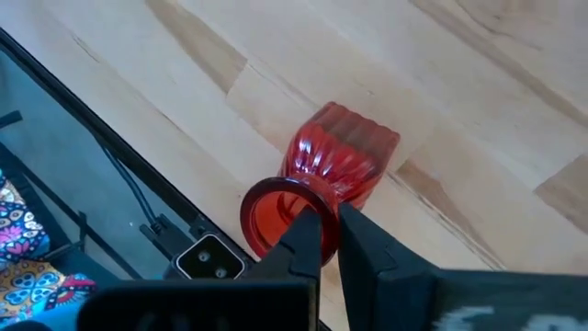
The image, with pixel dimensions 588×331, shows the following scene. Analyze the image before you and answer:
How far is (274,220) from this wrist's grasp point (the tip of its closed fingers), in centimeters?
2.2

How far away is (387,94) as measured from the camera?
0.603 ft

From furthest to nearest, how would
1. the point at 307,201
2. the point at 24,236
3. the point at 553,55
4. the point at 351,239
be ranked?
the point at 24,236 → the point at 553,55 → the point at 307,201 → the point at 351,239

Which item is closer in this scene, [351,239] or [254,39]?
[351,239]

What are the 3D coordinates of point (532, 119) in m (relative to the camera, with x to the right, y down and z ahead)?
(0.127, -0.025, 0.162)

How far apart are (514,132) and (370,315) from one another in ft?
0.508

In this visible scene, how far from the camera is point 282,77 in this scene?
20.4 cm

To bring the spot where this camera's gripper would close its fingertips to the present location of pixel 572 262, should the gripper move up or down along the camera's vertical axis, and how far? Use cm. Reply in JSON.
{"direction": "down", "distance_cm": 3.9}

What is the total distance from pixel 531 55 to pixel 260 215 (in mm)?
161

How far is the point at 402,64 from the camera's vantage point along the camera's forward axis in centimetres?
17.6

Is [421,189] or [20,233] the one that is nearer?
[421,189]

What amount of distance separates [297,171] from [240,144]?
4.37 inches

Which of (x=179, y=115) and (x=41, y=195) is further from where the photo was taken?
(x=41, y=195)

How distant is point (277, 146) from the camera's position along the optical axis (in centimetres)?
22.1

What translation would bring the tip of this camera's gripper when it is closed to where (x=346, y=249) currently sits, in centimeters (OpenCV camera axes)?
(0.2, 0.5, -2.7)

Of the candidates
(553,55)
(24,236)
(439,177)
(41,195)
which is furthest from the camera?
(41,195)

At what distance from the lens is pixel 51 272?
157.4cm

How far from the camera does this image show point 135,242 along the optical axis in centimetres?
164.4

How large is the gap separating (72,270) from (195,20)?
197.7 cm

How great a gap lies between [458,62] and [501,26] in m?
0.025

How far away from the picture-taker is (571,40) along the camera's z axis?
5.79 inches

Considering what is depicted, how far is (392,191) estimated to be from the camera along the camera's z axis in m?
0.200

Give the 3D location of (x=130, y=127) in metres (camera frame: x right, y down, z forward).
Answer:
(-0.151, -0.034, 0.265)

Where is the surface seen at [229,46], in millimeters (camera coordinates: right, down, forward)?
(-50, -84, 211)

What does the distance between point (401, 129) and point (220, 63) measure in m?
0.135

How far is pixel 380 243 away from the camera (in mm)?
74

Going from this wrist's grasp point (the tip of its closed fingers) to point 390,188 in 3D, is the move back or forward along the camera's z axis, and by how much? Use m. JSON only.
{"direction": "forward", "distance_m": 0.091}
